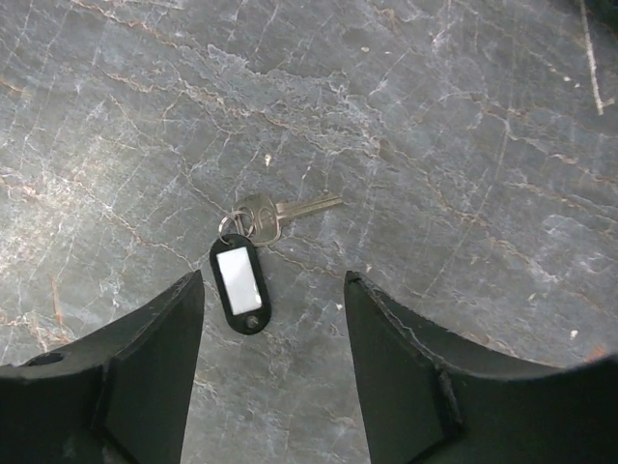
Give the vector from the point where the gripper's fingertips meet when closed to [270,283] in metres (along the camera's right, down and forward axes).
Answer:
(-0.006, 0.008, 0.051)

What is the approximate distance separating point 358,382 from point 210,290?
0.091 meters

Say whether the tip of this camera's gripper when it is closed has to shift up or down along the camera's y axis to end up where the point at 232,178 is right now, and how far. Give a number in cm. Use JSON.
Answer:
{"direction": "up", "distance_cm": 4.3}

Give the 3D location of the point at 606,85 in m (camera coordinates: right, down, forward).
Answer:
(0.163, -0.080, 0.240)

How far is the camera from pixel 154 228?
0.617 ft

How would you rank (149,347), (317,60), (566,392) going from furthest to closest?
(317,60) → (149,347) → (566,392)

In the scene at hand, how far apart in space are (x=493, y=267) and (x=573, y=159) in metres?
0.075

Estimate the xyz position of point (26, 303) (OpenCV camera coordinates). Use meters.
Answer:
(-0.126, 0.032, 0.176)

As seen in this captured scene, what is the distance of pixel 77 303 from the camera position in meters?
0.181

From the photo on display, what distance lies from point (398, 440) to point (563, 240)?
0.193 meters

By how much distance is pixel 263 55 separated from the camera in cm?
19.9

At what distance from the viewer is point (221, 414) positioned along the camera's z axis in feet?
0.640

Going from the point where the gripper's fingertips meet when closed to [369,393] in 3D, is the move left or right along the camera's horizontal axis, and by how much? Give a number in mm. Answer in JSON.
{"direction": "right", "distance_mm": 29}

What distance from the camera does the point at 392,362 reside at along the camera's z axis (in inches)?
3.58

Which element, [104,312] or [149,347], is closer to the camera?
[149,347]

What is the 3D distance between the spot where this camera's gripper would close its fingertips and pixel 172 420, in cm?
5.9

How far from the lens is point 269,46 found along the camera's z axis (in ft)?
0.655

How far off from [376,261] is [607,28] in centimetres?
18.3

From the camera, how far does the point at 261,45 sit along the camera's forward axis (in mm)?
199

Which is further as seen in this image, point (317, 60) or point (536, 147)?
point (536, 147)

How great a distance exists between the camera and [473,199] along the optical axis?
0.223 metres

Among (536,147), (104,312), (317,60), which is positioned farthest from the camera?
(536,147)

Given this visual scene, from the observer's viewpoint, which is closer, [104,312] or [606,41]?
[104,312]

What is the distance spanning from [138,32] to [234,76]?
4.8 centimetres

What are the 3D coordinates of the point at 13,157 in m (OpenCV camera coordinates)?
(-0.131, -0.033, 0.175)

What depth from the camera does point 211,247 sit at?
0.193 metres

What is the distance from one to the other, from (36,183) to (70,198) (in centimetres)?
1.6
